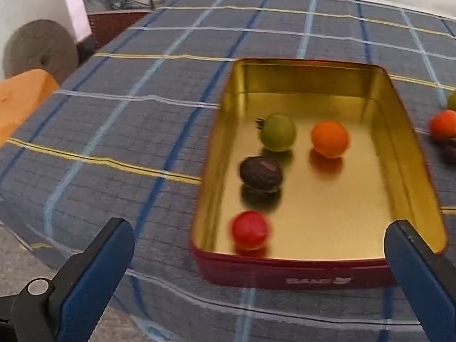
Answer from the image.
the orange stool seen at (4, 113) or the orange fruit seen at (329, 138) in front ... orange fruit
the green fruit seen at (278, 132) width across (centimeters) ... 3.6
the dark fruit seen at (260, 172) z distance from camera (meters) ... 0.253
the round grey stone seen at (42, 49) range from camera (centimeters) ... 129.9
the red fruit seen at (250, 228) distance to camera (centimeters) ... 21.8
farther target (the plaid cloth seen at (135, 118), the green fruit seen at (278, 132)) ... plaid cloth
